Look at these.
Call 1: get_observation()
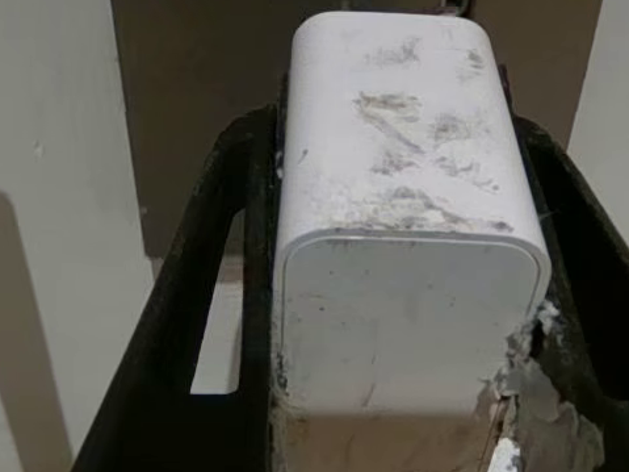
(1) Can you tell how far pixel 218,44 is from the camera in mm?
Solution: The camera is 146 mm from pixel 218,44.
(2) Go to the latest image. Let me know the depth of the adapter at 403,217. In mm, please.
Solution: Depth: 92 mm.
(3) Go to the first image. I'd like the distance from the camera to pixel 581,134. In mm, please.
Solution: Depth: 174 mm.
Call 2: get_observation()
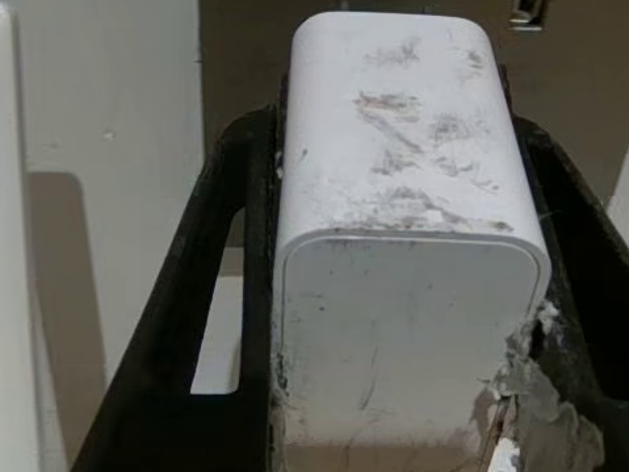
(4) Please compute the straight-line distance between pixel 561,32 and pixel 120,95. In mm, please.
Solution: approx 85 mm
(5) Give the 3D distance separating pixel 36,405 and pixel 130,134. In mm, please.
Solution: Somewhere around 57 mm.
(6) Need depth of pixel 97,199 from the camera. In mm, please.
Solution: 181 mm or so.
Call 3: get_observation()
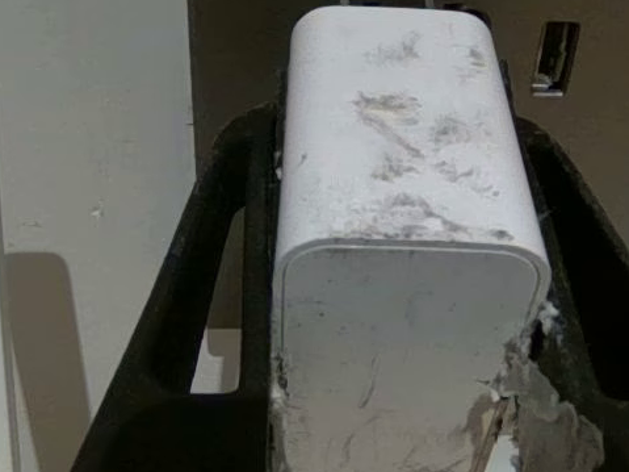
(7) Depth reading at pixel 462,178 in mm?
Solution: 103 mm or so.
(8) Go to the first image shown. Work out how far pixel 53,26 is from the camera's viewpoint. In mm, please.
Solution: Maybe 151 mm.
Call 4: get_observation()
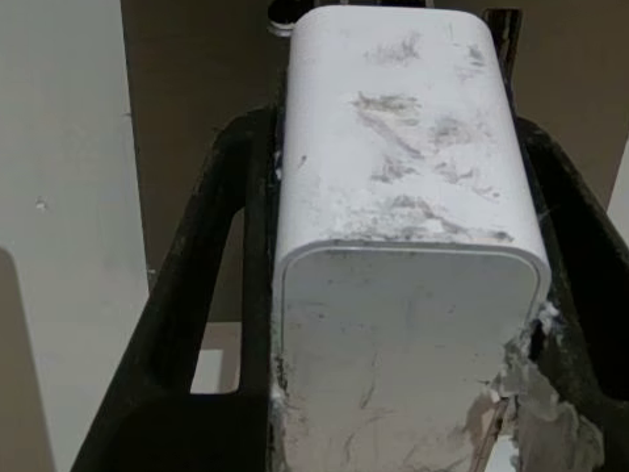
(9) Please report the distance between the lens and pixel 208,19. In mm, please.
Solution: That's 129 mm.
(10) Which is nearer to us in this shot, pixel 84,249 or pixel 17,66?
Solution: Pixel 17,66, it seems.
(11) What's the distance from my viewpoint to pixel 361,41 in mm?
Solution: It's about 112 mm away.
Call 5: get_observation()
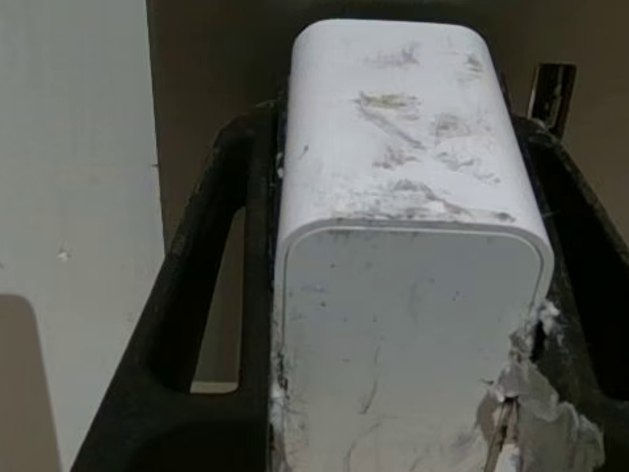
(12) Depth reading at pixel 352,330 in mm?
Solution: Depth: 95 mm.
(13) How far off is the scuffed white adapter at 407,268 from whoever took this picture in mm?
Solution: Maybe 90 mm.
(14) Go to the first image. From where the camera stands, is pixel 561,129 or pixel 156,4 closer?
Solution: Going with pixel 156,4.
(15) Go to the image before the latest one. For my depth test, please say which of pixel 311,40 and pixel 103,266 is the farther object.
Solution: I think pixel 103,266.
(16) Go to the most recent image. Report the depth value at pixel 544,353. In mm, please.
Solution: Depth: 93 mm.
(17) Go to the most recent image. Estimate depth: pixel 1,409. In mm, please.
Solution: I'd say 172 mm.
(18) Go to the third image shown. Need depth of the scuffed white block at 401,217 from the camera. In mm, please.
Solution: Somewhere near 99 mm.
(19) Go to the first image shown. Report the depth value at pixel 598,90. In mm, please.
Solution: That's 167 mm.
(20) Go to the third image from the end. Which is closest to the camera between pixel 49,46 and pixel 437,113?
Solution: The nearer one is pixel 437,113.
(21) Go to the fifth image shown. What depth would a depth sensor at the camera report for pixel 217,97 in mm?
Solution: Estimated at 125 mm.
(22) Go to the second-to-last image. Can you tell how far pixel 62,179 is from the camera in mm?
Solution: I'd estimate 154 mm.
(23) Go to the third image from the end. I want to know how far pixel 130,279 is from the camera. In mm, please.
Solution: Somewhere near 169 mm.
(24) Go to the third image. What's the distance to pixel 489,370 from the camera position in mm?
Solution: Its depth is about 107 mm.
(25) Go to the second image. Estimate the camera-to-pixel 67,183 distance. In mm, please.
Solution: Around 178 mm.
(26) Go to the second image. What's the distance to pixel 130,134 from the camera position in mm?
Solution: Around 172 mm.
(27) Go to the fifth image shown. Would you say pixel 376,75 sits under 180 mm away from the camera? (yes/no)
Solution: yes
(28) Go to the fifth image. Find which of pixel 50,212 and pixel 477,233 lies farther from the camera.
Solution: Pixel 50,212, I'd say.
